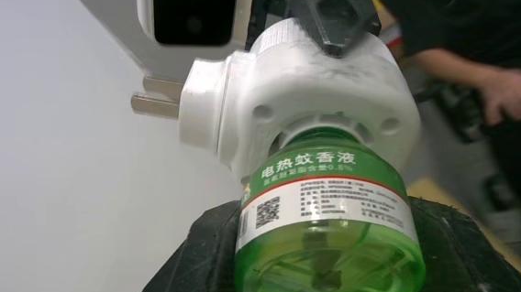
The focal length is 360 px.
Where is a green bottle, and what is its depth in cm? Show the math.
Pixel: (328, 254)
Edges: (239, 225), (413, 225)
Span in pixels = 413 - 239 = 174 px
Real span ≈ 3.5 cm
Distance from the camera = focal length * real span / span in pixels = 360 * 3.5 / 174 = 7.2 cm
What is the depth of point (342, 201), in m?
0.071
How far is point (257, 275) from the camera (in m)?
0.071
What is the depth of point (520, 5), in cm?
85.7
